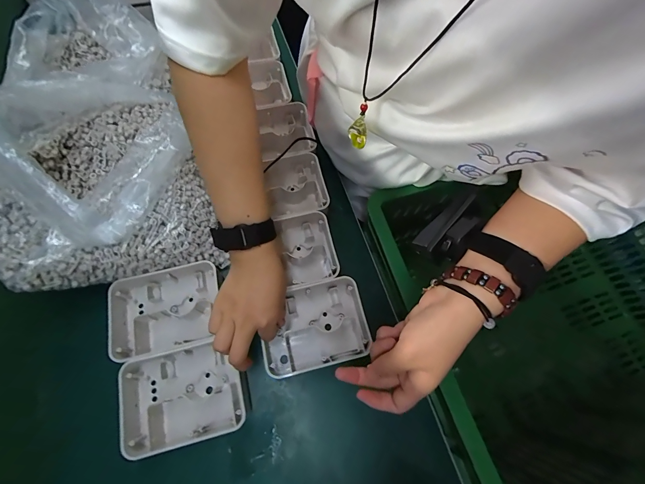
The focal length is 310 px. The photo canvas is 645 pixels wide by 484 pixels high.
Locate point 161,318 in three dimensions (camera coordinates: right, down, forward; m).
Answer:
(-0.208, 0.099, 0.398)

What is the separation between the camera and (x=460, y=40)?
0.162 meters

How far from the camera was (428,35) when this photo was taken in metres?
0.176

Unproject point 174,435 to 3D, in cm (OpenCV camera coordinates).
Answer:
(-16.8, 22.1, 35.3)

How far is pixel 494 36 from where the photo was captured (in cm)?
15.1

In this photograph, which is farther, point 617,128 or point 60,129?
point 60,129

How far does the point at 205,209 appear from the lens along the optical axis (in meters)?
0.408

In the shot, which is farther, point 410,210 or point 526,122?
point 410,210

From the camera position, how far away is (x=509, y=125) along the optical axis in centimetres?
18.3

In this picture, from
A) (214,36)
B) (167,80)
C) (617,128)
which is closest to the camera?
(617,128)

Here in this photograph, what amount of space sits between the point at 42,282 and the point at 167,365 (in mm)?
160

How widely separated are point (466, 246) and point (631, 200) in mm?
111

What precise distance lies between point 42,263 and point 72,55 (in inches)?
16.01

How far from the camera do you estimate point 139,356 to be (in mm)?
350

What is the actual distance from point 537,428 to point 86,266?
2.990 feet

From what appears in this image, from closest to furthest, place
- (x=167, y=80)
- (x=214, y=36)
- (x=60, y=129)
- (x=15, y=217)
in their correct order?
(x=214, y=36), (x=15, y=217), (x=60, y=129), (x=167, y=80)

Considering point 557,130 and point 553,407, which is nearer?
point 557,130

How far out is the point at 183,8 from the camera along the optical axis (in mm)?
228

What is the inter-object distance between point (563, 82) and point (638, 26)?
0.030 metres

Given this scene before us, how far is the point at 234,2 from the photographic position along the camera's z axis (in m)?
0.229

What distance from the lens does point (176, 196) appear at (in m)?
0.387

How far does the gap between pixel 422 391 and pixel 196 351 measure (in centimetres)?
27.2

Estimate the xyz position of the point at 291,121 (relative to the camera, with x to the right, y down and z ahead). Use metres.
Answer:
(-0.051, -0.199, 0.509)
